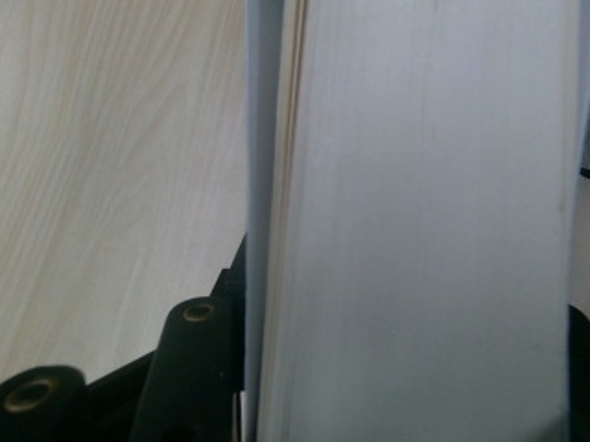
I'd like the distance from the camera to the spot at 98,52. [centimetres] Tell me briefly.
Estimated at 30.7 centimeters.
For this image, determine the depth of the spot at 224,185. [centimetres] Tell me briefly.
Close to 29.3 centimeters.
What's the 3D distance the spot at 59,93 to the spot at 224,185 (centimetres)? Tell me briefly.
Roughly 14.0 centimeters in a straight line.
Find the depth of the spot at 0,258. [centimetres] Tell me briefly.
Roughly 28.1 centimeters.
